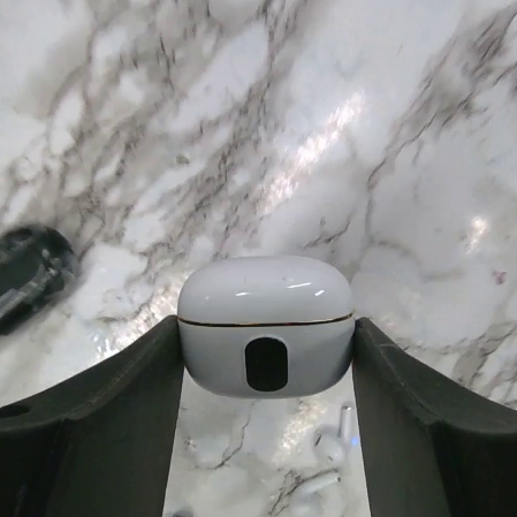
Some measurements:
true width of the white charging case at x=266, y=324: 5.1 centimeters.
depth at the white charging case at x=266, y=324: 12.6 centimeters.
